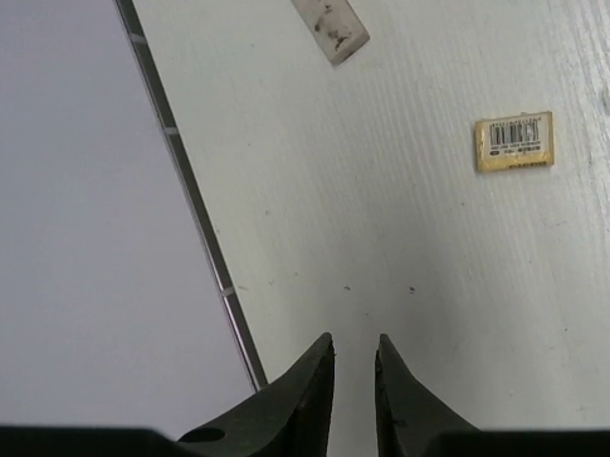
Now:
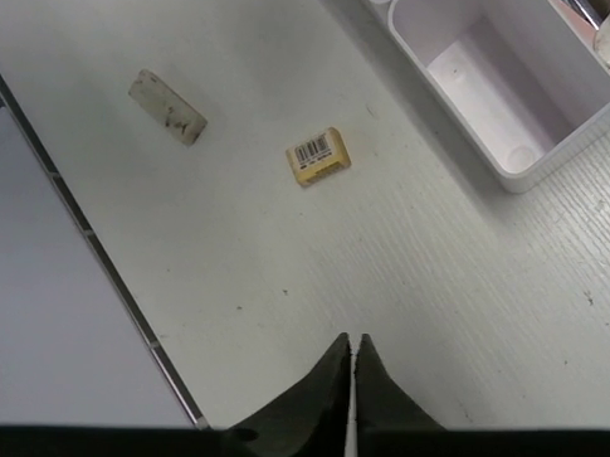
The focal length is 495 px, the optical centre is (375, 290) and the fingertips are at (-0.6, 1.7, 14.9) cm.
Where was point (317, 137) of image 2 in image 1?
[527, 120]
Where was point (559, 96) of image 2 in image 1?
out of view
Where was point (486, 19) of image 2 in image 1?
out of view
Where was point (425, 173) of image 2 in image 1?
out of view
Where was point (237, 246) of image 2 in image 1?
[365, 214]
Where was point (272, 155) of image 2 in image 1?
[448, 114]
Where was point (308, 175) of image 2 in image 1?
[498, 165]
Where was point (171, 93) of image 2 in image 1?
out of view
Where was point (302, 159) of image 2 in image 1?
[496, 142]
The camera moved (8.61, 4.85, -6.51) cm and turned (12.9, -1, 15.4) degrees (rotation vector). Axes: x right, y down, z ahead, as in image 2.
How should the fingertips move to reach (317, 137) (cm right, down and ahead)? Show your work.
In image 1: (527, 120)
Lens distortion: small
Corrected for the turn = (527, 120) rotated by (-12.9, 1, -15.4) degrees = (494, 203)
Parallax in x = 494 - 317 = 177 px
Pixels from centre = 494 - 375 = 119 px
Depth = (focal length · move right - pixels from centre · move ahead) / parallax = (495 · 8.61 - 119 · (-6.51)) / 177 = (4261.95 - (-774.69)) / 177 = 5036.64 / 177 = 28.5 cm
Right of the camera = (x - centre x) · depth / focal length = (317 - 375) · 28.5 / 495 = -3.3 cm
Down from the camera = (y - centre y) · depth / focal length = (137 - 290) · 28.5 / 495 = -8.8 cm
Offset = (right, down, depth) - fingertips = (-3.3, -8.8, 28.5) - (-0.6, 1.7, 14.9) = (-2.7, -10.5, 13.6) cm
Between the fingers? no
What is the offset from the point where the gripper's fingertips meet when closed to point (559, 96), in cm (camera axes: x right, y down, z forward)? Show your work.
In image 1: out of view, so can't triangulate
Depth ≈ 24.9 cm
Right of the camera ≈ 9.4 cm
Down from the camera ≈ -9.9 cm
Offset = (right, down, depth) - fingertips = (9.4, -9.9, 24.9) - (-0.6, 1.7, 14.9) = (10.0, -11.6, 10.0) cm
Between the fingers? no
